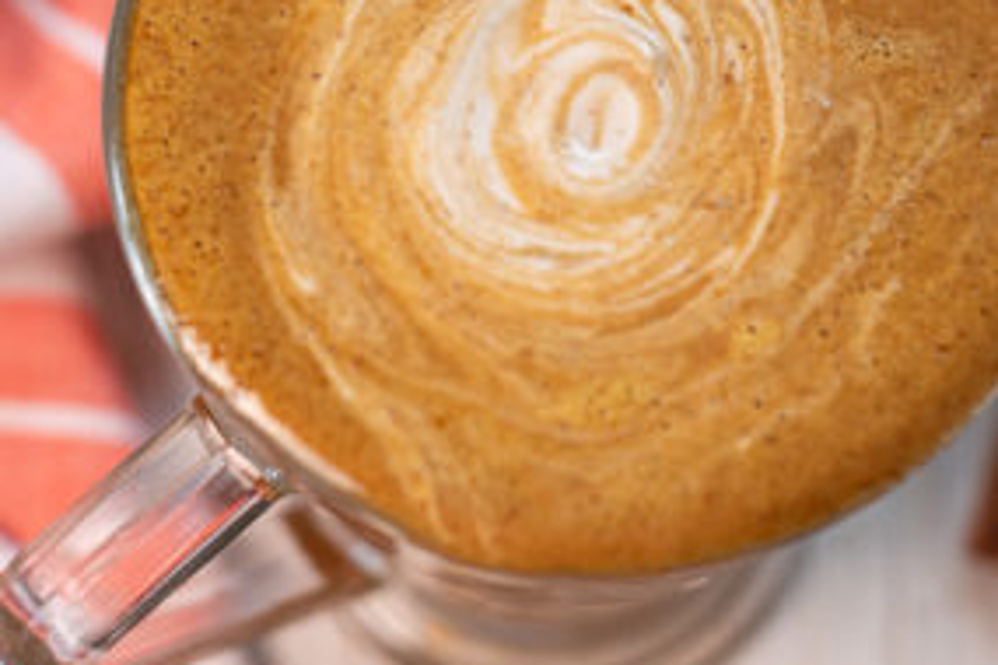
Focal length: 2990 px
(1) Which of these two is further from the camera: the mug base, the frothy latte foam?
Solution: The mug base
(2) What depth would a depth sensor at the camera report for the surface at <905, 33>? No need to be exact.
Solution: 10 inches
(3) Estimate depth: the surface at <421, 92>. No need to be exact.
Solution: 10 inches
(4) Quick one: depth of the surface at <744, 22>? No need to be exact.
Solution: 10 inches
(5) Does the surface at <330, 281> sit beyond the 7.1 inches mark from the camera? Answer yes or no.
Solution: Yes
